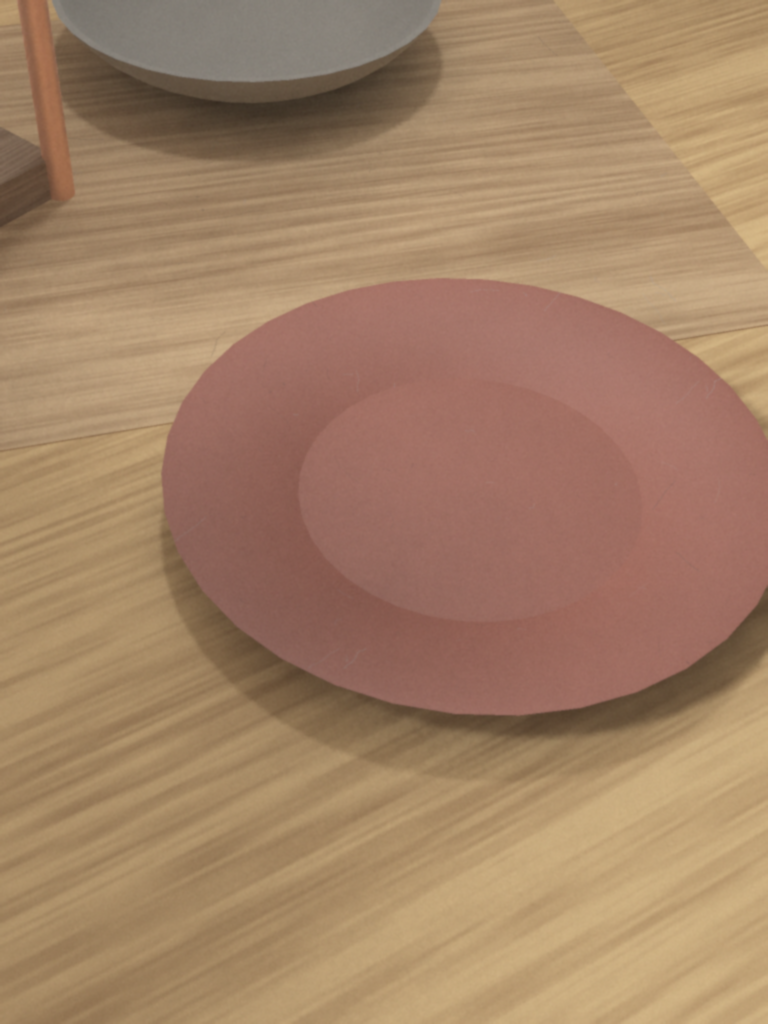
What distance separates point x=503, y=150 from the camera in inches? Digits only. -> 21.6
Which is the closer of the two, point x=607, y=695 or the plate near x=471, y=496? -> point x=607, y=695
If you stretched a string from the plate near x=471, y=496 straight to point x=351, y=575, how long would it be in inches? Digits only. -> 1.8
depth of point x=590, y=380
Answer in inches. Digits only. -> 17.3
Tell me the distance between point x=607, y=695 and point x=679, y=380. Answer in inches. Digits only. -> 5.0
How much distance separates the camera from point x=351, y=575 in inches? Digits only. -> 15.2
